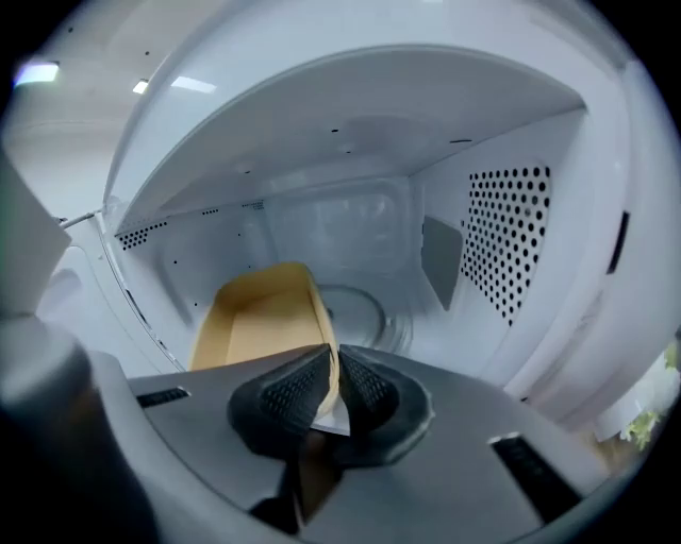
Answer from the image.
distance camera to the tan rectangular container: 6.4 inches
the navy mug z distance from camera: not in this picture
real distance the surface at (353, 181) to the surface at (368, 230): 3.5 inches
